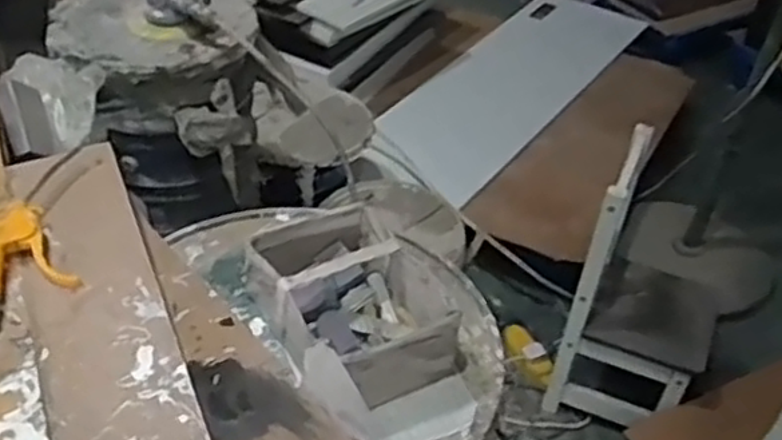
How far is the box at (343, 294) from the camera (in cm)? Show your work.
Endpoints: (247, 271), (457, 271)
Actual size ≈ 19.6 cm
Apparent size = 457 - 247 = 210 px
Focal length ≈ 840 px
Distance from the camera = focal length × actual size / apparent size = 840 × 19.6 / 210 = 78.4 cm
